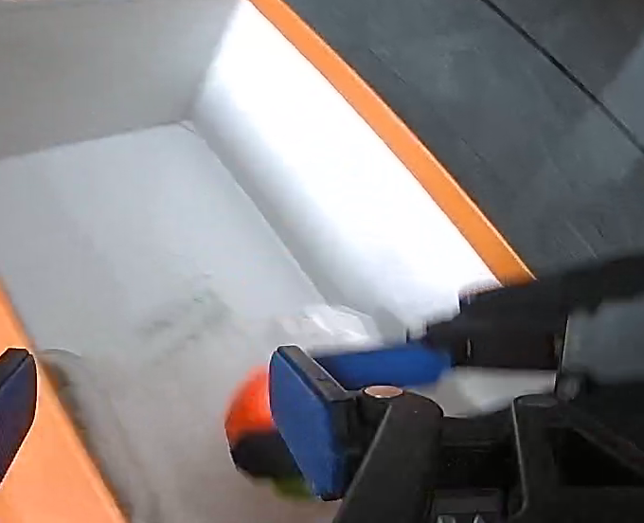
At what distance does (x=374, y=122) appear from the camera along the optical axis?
13.32 inches

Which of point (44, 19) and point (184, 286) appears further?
point (184, 286)

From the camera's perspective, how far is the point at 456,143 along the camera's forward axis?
1.44m

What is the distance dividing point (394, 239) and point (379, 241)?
0.01m

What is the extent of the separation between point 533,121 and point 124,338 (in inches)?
61.44

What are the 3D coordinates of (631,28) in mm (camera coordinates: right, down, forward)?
(1424, -965, 2825)

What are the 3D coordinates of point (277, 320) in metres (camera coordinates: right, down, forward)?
(-0.022, 0.030, 0.359)

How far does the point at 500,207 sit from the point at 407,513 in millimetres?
1359

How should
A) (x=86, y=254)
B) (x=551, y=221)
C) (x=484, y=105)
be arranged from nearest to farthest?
(x=86, y=254)
(x=551, y=221)
(x=484, y=105)

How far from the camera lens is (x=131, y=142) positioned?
1.273 ft

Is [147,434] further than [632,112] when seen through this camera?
No

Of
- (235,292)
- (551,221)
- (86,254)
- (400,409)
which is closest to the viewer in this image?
(400,409)

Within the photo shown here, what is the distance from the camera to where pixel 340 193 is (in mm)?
365

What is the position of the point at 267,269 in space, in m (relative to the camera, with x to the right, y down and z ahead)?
(-0.029, 0.004, 0.378)

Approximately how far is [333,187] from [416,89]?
1.21 meters

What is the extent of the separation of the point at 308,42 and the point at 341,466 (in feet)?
0.94

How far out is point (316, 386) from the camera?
11.7 centimetres

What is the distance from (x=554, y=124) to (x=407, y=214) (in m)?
1.56

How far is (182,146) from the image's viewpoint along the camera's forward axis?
15.96 inches

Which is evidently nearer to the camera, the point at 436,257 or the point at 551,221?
the point at 436,257

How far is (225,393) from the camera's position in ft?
1.04

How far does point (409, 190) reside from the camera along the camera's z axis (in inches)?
13.25

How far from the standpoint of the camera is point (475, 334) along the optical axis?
9.44 inches
